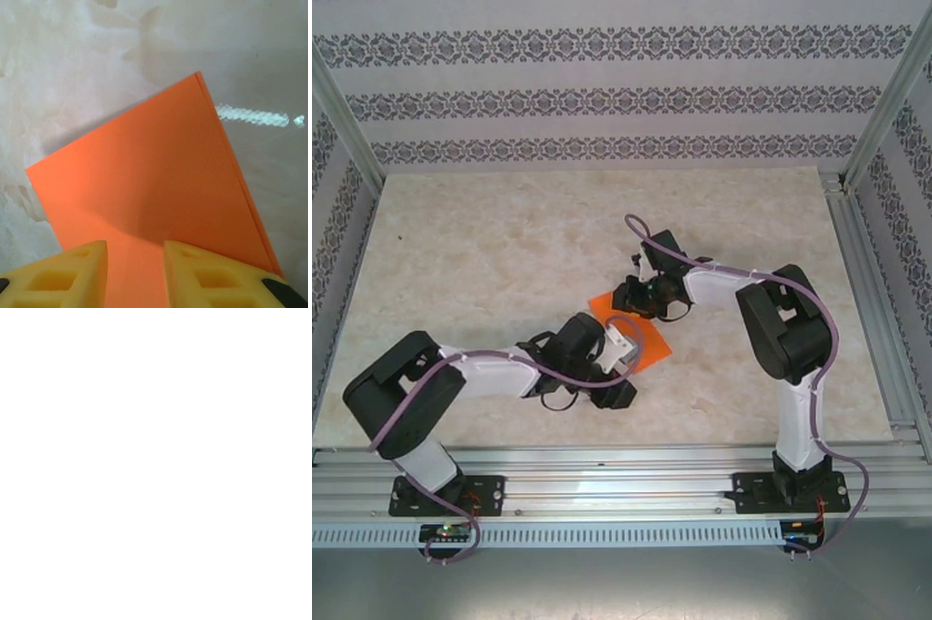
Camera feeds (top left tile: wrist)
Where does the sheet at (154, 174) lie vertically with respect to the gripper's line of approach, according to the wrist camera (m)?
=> up 0.029 metres
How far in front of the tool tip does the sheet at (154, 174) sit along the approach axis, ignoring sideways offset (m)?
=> 0.007 metres
